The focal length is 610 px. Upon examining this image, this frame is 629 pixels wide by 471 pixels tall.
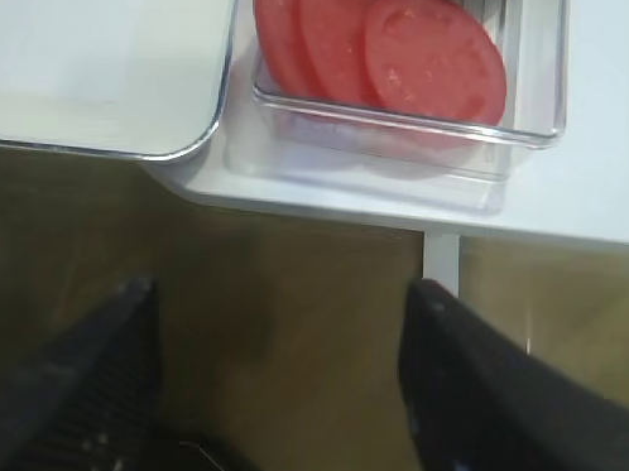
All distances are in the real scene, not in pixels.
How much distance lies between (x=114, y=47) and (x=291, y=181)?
0.121 m

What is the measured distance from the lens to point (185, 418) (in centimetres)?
108.1

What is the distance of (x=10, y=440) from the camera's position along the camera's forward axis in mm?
63

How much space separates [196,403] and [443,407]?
105.0cm

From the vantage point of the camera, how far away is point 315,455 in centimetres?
107.4

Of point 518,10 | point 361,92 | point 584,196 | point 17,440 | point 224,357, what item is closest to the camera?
point 17,440

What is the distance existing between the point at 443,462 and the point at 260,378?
1035 millimetres

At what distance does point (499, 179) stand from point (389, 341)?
0.849m

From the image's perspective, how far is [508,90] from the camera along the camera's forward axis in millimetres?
318

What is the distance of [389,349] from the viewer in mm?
1123

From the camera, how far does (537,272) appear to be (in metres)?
1.164

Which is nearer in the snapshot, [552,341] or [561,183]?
[561,183]

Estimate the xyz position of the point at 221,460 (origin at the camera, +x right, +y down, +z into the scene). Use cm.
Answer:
(-15.2, 36.6, 103.0)

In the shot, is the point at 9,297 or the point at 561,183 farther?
the point at 9,297

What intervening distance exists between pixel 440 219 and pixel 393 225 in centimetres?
2.3

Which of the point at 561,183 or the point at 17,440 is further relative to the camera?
the point at 561,183

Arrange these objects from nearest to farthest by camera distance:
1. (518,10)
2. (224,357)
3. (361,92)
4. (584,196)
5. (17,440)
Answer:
(17,440)
(361,92)
(584,196)
(518,10)
(224,357)

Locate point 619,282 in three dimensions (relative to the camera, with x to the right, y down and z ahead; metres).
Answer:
(0.552, 0.083, 1.164)

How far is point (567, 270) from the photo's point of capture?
1166 millimetres

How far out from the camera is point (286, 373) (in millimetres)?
1109

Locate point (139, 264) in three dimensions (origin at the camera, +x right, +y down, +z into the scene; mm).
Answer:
(-330, 55, 1154)

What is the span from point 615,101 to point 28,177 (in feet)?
3.702

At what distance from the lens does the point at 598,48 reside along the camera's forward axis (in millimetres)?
331
